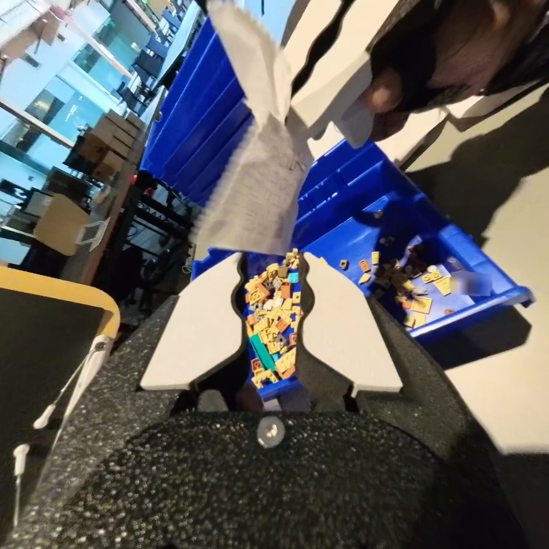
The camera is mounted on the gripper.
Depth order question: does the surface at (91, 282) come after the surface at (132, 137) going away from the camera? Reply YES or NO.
NO.
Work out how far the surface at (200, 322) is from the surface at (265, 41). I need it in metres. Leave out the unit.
0.11
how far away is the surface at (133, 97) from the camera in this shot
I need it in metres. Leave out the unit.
4.67
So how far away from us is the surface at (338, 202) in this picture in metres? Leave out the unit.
0.31
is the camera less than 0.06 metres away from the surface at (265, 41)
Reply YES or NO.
NO.
